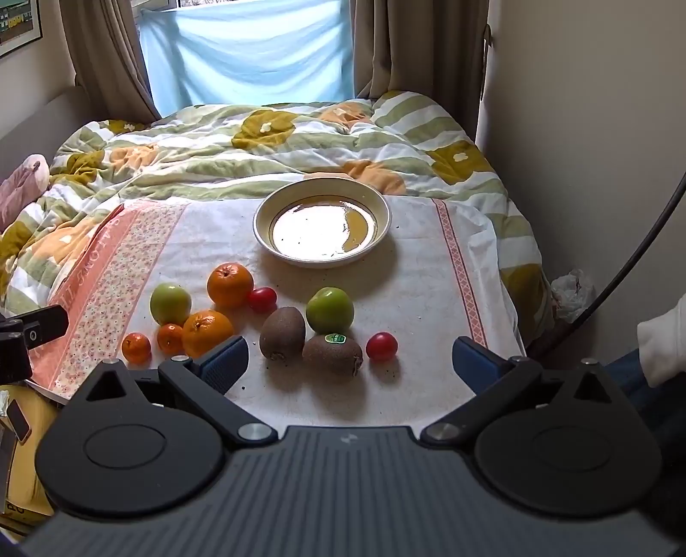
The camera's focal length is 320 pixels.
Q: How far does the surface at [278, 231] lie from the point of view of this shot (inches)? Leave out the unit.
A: 18.5
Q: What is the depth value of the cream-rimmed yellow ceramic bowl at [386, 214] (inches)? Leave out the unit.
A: 18.0
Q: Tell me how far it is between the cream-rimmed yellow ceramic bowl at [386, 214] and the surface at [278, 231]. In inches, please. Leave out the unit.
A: 6.3
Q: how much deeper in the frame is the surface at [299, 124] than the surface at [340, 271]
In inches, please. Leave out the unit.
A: 24.0
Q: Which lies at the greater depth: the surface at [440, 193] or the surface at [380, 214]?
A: surface at [440, 193]
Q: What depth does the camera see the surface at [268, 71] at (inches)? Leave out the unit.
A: 55.2
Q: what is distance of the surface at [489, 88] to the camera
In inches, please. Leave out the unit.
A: 46.7
